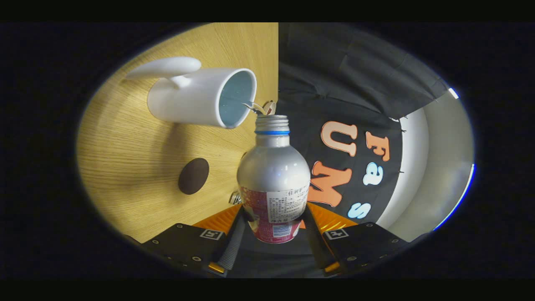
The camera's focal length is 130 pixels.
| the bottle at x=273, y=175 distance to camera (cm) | 9.5 |
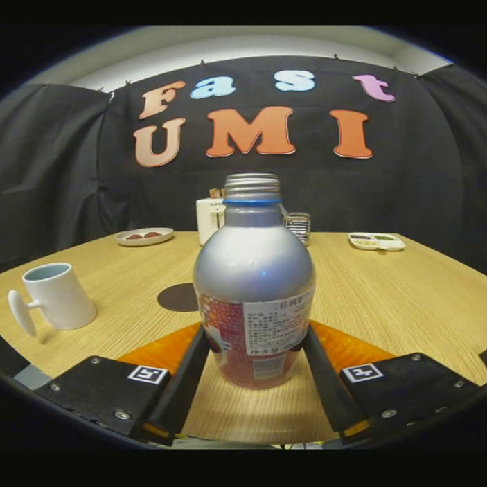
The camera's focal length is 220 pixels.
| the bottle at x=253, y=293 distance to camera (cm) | 9.7 |
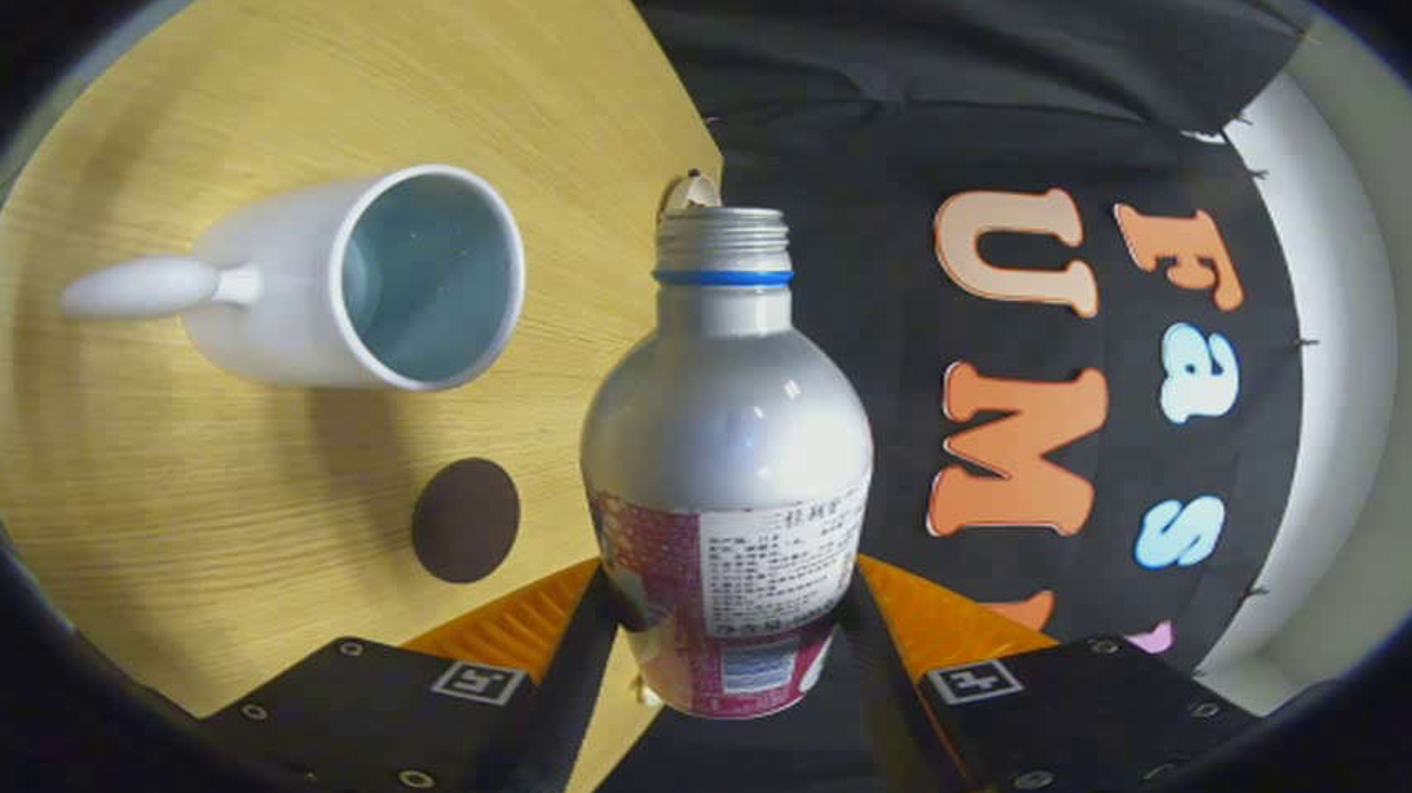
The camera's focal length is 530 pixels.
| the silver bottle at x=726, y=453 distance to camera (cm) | 9.5 |
